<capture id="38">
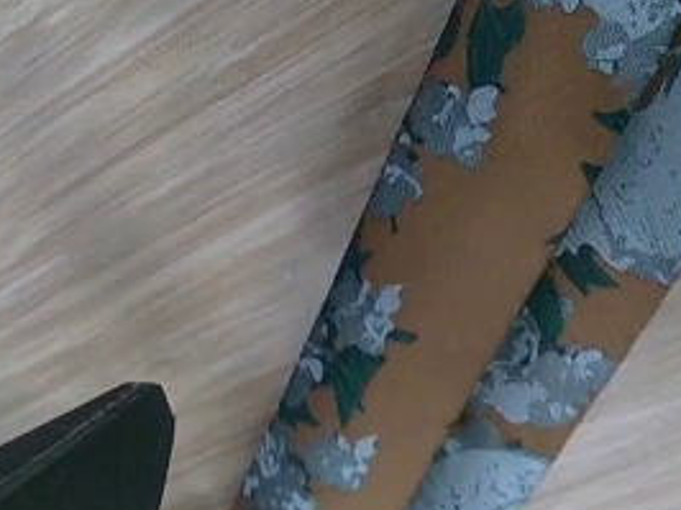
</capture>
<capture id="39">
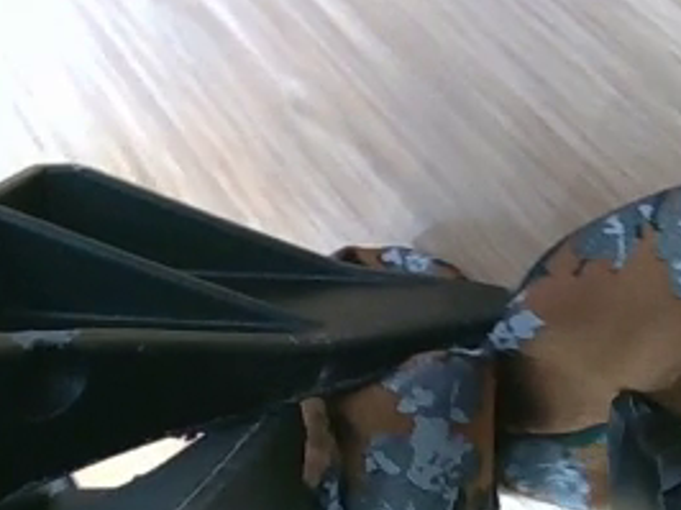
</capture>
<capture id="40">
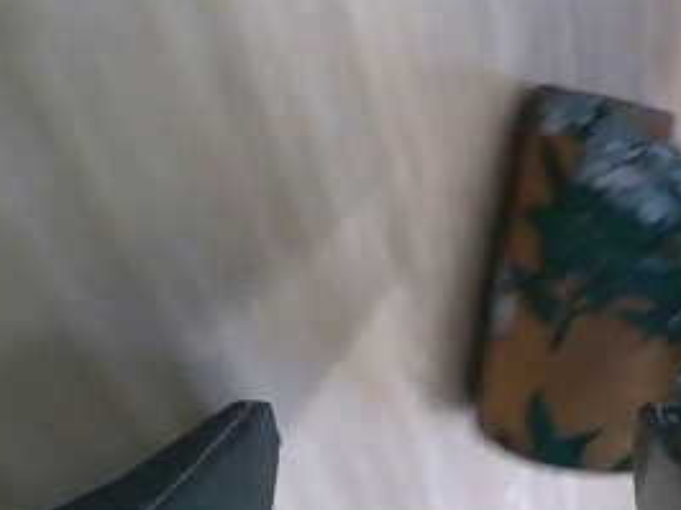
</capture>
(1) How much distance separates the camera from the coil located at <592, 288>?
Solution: 18.0 centimetres.
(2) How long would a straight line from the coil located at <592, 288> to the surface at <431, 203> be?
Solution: 3.3 centimetres.
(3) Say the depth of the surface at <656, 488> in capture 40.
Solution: 12.8 centimetres.
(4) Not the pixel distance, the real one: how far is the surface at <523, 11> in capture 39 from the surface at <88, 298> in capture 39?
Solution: 7.8 centimetres.
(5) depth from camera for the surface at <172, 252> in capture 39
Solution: 17.1 centimetres.
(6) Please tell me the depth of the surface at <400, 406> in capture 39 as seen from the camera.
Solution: 14.1 centimetres.
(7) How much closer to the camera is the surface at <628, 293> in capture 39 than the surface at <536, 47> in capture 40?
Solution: 7.0 centimetres.
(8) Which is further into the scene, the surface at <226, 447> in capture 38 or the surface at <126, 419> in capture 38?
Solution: The surface at <226, 447> in capture 38.
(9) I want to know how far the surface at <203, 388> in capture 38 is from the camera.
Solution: 20.5 centimetres.
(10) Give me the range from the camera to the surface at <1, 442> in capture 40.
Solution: 12.3 centimetres.
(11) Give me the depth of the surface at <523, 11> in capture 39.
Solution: 15.4 centimetres.
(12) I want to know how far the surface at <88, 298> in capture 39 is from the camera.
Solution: 15.1 centimetres.
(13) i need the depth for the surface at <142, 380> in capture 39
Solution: 12.3 centimetres.
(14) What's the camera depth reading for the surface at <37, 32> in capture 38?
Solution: 18.5 centimetres.
